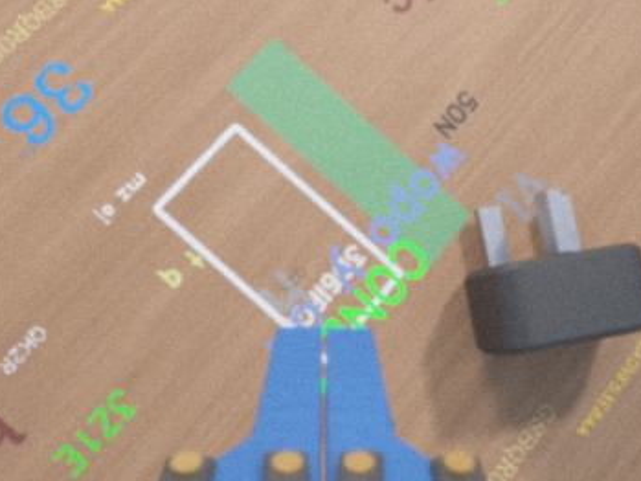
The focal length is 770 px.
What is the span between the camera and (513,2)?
0.237 m

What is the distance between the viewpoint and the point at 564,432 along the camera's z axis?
0.221 metres

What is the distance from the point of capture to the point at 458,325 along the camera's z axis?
0.725 feet

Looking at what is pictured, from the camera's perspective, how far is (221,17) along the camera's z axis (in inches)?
8.77

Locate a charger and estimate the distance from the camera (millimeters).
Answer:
(555, 287), 193 millimeters

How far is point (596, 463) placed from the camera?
221 millimetres

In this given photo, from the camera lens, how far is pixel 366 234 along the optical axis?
22.1cm

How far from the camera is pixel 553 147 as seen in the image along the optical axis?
23.2 centimetres

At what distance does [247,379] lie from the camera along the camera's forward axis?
0.211 meters
